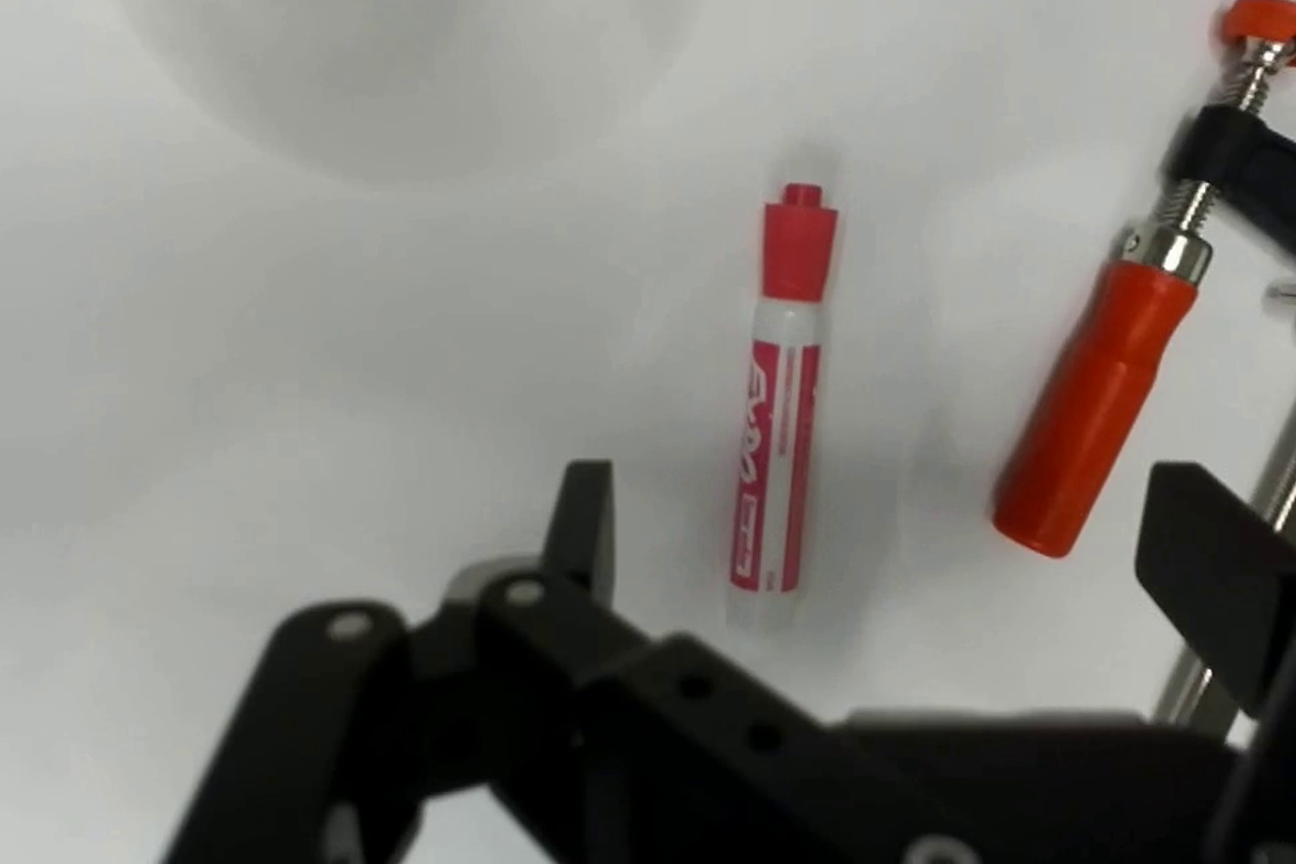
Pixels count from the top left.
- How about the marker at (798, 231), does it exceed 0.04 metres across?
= no
